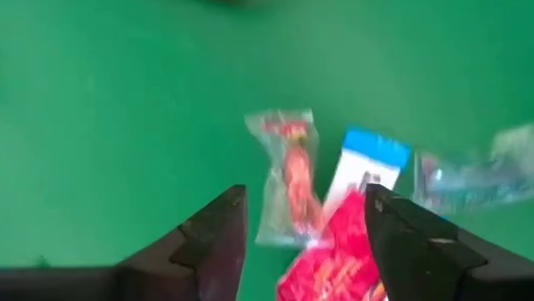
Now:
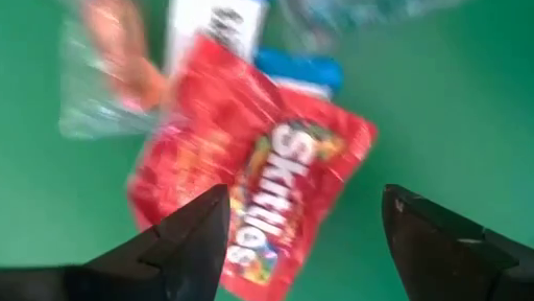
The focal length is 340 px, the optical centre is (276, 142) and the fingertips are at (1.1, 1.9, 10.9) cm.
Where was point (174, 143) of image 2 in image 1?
[318, 257]
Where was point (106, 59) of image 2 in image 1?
[290, 193]
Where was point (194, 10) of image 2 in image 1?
[351, 171]
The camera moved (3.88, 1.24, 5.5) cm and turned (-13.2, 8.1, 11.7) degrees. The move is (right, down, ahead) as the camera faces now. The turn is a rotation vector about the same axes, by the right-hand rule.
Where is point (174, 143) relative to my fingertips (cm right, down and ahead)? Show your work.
Match in image 1: (318, 257)
Lens distortion: small
Corrected for the turn = (318, 257) rotated by (13.2, -8.1, -11.7) degrees = (282, 169)
Disparity in x = 282 − 174 = 108 px
Pixels from centre = 282 − 276 = 6 px
Depth = (focal length × move right − pixels from centre × move ahead) / disparity = (340 × 3.88 − 6 × 5.5) / 108 = (1319.2 − 33) / 108 = 1286.2 / 108 = 11.9 cm
Right of the camera = (x − centre x) × depth / focal length = (174 − 276) × 11.9 / 340 = -3.6 cm
Down from the camera = (y − centre y) × depth / focal length = (143 − 142) × 11.9 / 340 = 0.0 cm
Offset = (right, down, depth) − fingertips = (-3.6, 0.0, 11.9) − (1.1, 1.9, 10.9) = (-4.7, -1.9, 1.0) cm
Would closing now pinch that exact spot? no
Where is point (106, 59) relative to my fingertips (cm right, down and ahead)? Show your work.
Match in image 1: (290, 193)
Lens distortion: small
Corrected for the turn = (290, 193) rotated by (13.2, -8.1, -11.7) degrees = (244, 116)
Disparity in x = 244 − 106 = 138 px
Pixels from centre = 244 − 276 = -32 px
Depth = (focal length × move right − pixels from centre × move ahead) / disparity = (340 × 3.88 − (-32) × 5.5) / 138 = (1319.2 − (-176)) / 138 = 1495.2 / 138 = 10.8 cm
Right of the camera = (x − centre x) × depth / focal length = (106 − 276) × 10.8 / 340 = -5.4 cm
Down from the camera = (y − centre y) × depth / focal length = (59 − 142) × 10.8 / 340 = -2.6 cm
Offset = (right, down, depth) − fingertips = (-5.4, -2.6, 10.8) − (1.1, 1.9, 10.9) = (-6.5, -4.5, -0.1) cm
Would closing now pinch that exact spot? no
